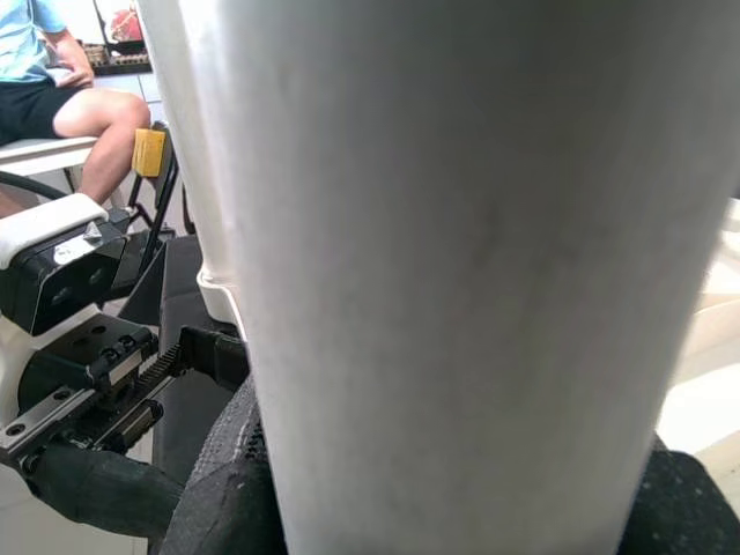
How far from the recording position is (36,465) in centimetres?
16.7

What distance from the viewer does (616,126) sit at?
0.148ft

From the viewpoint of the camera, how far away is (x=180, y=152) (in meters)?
0.317

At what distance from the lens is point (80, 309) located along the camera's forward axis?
192 millimetres

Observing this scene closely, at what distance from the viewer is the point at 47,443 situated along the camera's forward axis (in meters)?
0.172

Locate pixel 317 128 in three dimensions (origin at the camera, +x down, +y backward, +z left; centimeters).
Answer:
(-1.5, -4.8, 0.5)

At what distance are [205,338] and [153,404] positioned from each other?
3.9cm

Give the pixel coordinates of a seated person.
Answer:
(53,81)

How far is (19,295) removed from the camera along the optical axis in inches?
6.78

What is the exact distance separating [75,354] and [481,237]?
196 millimetres

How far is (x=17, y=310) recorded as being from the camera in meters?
0.175

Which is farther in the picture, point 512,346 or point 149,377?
point 149,377

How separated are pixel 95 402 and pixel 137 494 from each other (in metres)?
0.047

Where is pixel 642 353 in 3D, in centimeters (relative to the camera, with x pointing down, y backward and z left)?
(1.0, -5.4, -3.2)

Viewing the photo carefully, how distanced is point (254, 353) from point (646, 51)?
2.22 inches

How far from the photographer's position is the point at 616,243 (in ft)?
0.159

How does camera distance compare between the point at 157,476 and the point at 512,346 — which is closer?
the point at 512,346
